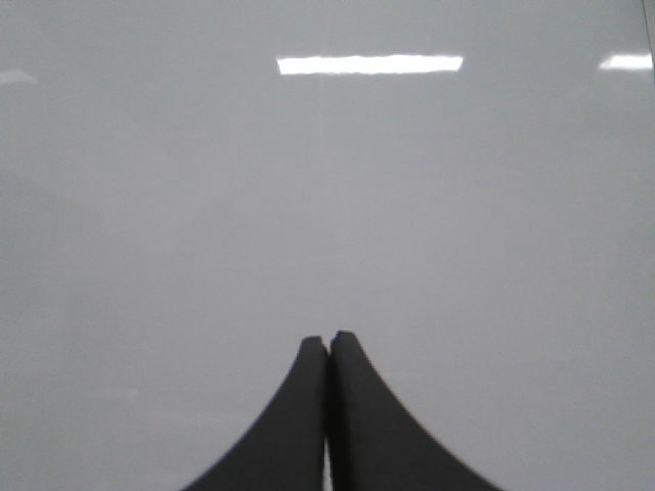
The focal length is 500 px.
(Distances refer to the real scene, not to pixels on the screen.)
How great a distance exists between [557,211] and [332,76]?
166 millimetres

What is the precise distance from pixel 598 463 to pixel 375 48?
282mm

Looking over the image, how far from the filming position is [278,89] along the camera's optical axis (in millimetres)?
329

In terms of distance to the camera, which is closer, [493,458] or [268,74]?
[493,458]

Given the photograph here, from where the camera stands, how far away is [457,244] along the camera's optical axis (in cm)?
30.5

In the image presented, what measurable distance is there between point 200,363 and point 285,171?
127 mm

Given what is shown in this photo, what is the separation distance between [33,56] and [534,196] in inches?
13.41

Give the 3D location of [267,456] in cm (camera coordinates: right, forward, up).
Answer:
(-0.9, 6.9, -3.0)

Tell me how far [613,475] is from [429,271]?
0.147 metres

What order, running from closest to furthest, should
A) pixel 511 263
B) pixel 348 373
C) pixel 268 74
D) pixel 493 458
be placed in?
pixel 348 373 → pixel 493 458 → pixel 511 263 → pixel 268 74

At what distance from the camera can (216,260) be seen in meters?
0.307

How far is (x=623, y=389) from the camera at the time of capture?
0.936 ft

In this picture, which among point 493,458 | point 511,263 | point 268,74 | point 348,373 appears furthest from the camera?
point 268,74

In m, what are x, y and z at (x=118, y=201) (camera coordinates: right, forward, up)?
(-0.134, 0.317, 0.021)

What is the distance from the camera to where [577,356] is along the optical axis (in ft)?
0.950

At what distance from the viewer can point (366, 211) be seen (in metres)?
0.311

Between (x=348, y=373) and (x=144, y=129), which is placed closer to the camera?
(x=348, y=373)

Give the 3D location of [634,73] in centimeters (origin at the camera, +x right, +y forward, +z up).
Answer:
(19.9, 33.3, 10.6)

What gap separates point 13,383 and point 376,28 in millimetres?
316

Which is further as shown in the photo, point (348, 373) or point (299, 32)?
point (299, 32)

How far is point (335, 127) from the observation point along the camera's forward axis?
323 mm

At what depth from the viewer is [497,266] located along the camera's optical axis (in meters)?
0.302

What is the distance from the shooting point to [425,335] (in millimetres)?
294
